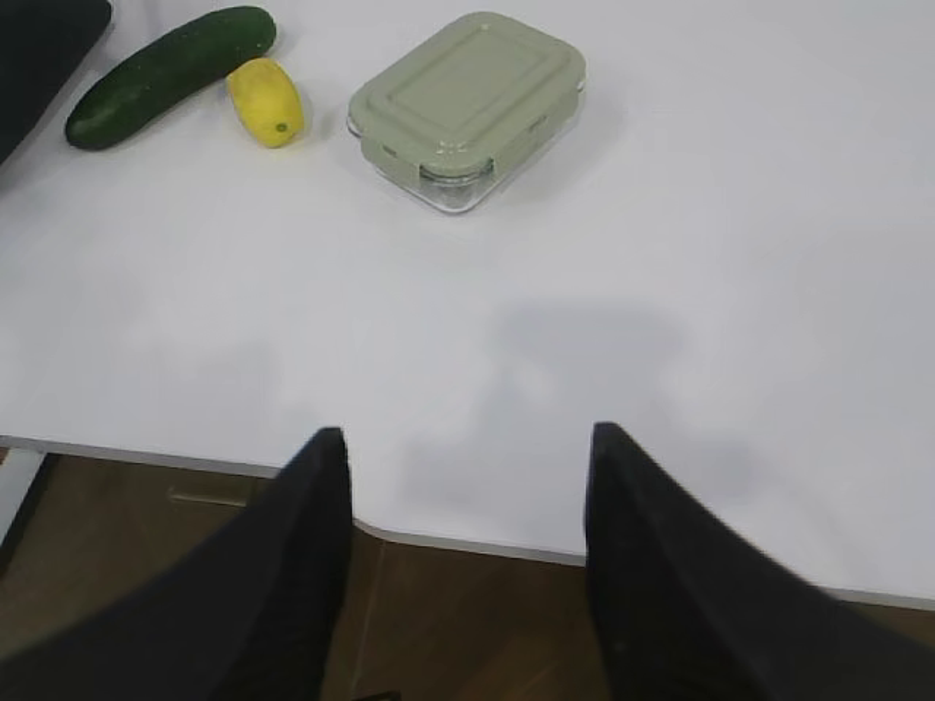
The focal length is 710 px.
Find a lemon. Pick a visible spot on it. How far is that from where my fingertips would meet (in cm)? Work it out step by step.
Where the fingertips would meet: at (463, 474), depth ≈ 12.1 cm
Lemon: at (265, 95), depth ≈ 46.4 cm
Forward = object depth − fingertip depth = 46.4 − 12.1 = 34.3 cm
Right of the fingertips ≈ -13.1 cm
Down from the fingertips ≈ -17.3 cm
Distance = √(forward² + right² + down²) = √(34.3² + (-13.1)² + (-17.3)²) = 40.6 cm
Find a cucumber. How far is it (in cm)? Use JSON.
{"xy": [209, 47], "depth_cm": 50.8}
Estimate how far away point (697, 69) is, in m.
0.529
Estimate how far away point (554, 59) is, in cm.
44.4
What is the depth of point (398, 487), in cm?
35.2
